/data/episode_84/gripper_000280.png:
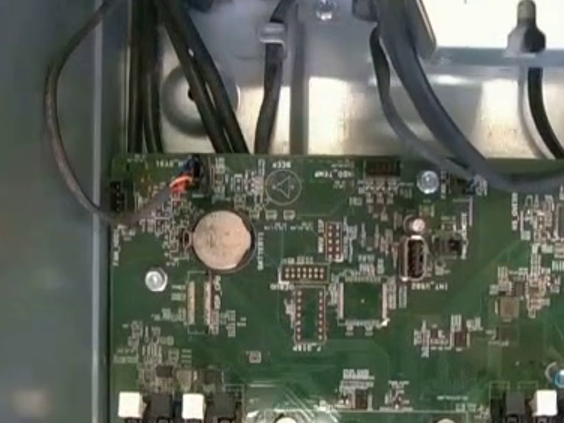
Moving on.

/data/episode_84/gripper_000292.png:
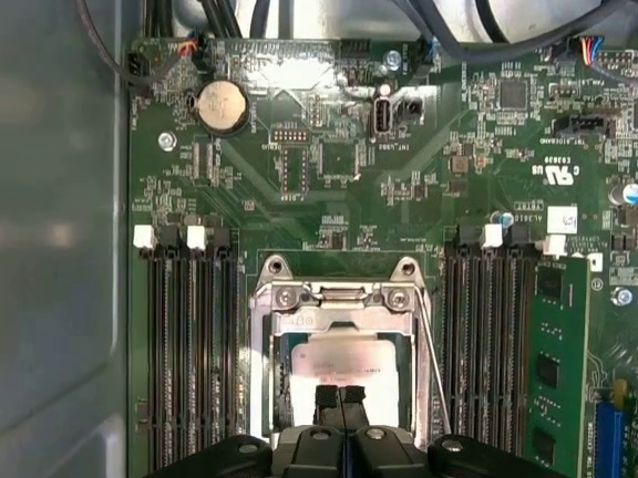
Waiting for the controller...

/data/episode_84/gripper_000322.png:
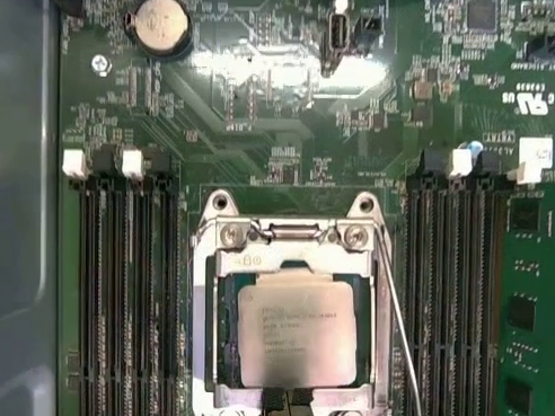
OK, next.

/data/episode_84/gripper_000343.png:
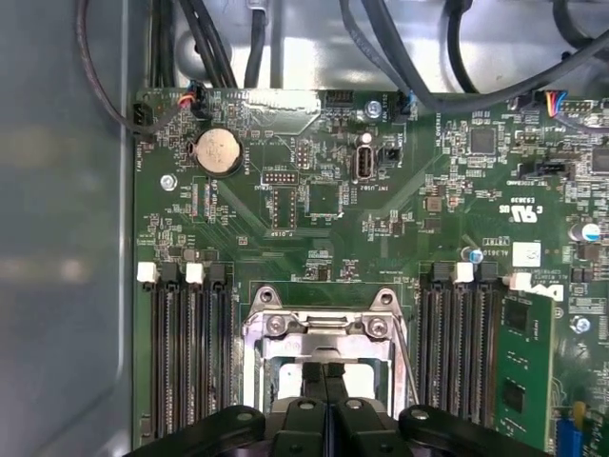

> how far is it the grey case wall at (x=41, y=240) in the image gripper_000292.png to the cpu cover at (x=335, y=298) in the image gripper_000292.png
It comes to 10.6 cm.
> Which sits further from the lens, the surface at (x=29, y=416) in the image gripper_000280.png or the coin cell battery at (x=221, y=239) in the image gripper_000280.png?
The coin cell battery at (x=221, y=239) in the image gripper_000280.png is further.
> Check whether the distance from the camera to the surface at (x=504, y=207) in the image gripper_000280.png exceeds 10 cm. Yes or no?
Yes.
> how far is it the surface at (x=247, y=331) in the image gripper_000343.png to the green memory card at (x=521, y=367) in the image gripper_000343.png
It's about 11.8 cm.
